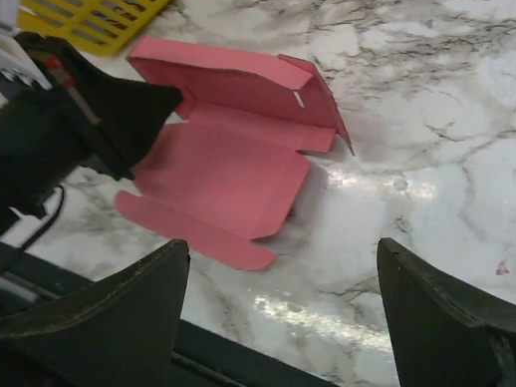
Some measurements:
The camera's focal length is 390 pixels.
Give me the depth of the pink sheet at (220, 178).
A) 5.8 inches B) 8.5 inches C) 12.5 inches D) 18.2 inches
C)

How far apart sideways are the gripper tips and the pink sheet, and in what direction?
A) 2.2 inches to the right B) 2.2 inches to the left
B)

